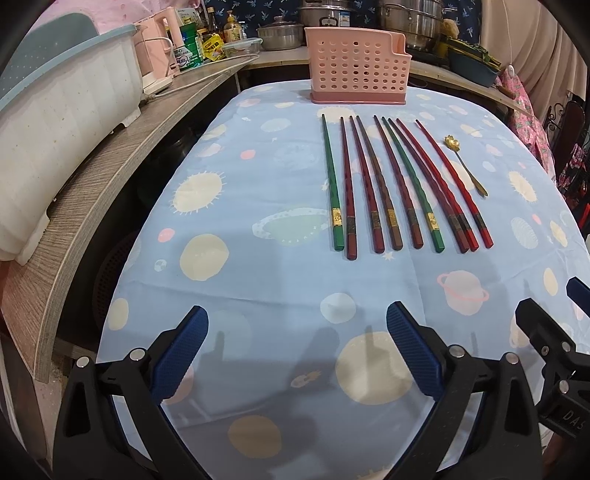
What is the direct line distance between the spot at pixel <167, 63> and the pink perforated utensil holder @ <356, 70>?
546 mm.
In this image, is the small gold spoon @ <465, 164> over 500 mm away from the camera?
No.
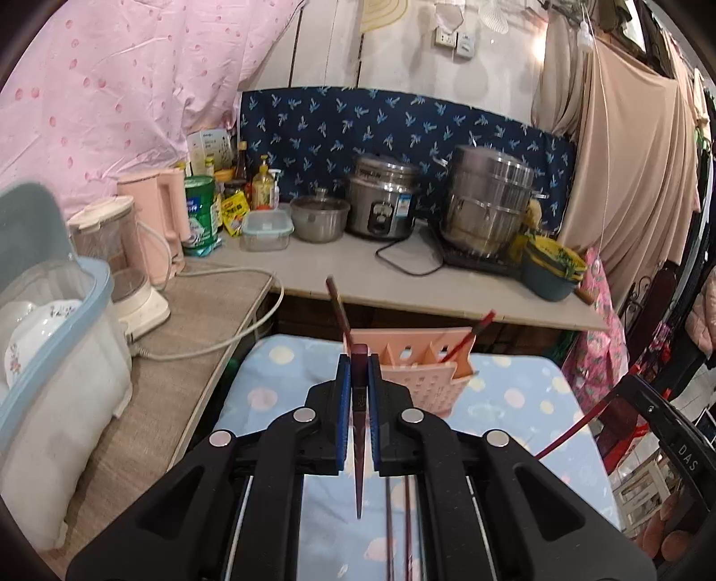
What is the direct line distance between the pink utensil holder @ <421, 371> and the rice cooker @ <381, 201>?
601 mm.
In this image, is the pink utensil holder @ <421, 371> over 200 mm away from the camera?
Yes.
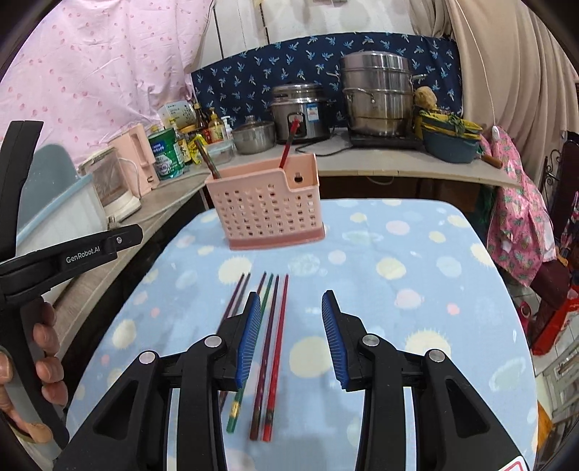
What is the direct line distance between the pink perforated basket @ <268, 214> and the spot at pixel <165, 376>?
326 mm.
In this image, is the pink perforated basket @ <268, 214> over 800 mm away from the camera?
No.
